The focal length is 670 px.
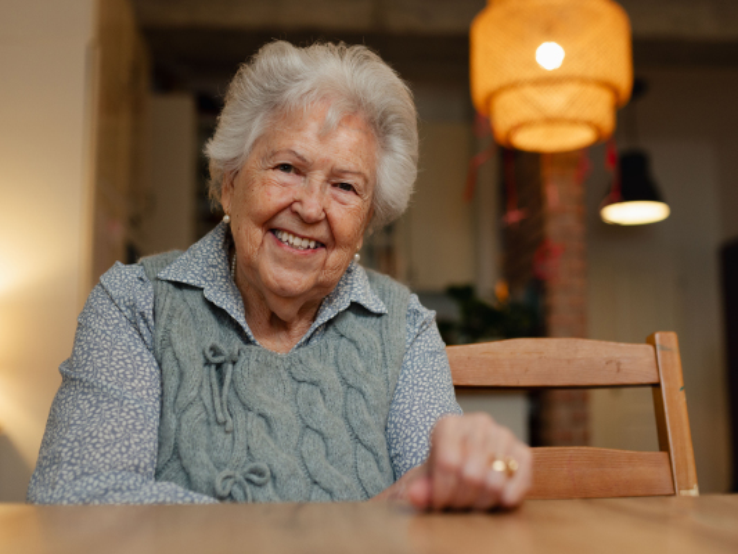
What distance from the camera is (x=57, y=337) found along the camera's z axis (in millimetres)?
2687

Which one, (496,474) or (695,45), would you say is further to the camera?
(695,45)

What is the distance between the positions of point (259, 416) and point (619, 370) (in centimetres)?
54

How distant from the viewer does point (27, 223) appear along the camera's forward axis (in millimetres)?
2710

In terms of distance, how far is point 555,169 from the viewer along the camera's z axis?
3823 millimetres

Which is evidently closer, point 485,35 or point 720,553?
point 720,553

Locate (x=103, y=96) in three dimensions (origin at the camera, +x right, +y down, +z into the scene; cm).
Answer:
(-118, -80, 296)

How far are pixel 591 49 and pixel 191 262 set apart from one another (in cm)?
154

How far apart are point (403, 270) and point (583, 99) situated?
9.35 ft

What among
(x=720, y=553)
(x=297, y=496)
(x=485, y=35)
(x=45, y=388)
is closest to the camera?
(x=720, y=553)

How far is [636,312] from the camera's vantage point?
5.40 meters

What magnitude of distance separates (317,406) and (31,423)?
2089 millimetres

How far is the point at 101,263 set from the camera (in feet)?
9.74

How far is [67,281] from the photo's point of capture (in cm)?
270

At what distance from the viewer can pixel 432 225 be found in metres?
4.98

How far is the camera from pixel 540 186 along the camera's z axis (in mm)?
3908

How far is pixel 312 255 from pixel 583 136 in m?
1.63

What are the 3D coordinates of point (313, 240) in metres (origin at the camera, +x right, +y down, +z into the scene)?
(-0.09, -0.06, 1.12)

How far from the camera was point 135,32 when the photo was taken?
3.62 metres

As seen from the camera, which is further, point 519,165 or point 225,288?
point 519,165

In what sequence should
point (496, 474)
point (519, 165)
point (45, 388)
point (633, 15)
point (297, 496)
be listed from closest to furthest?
point (496, 474)
point (297, 496)
point (45, 388)
point (633, 15)
point (519, 165)

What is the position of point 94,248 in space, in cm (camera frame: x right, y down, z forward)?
(-116, -12, 285)

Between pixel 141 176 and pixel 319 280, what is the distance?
2.98 m
